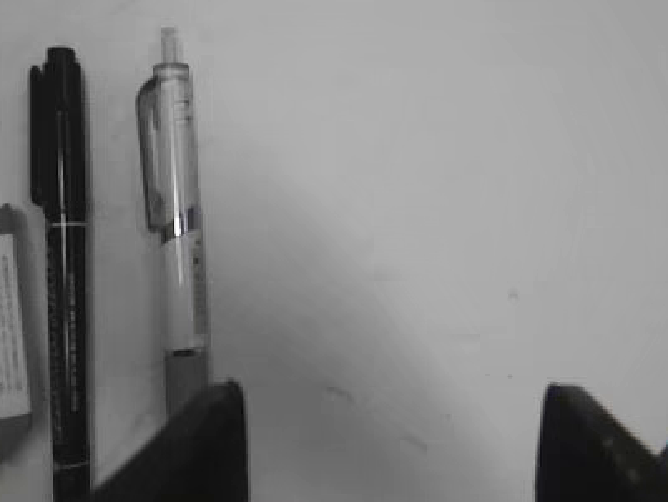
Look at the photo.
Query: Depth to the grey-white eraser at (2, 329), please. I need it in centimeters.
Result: 21.4
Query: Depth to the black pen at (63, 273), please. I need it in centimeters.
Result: 22.2
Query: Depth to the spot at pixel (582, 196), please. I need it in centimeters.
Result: 29.0
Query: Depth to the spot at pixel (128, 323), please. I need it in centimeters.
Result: 23.6
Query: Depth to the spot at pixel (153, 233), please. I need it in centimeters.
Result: 24.1
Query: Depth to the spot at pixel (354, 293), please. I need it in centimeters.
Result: 25.9
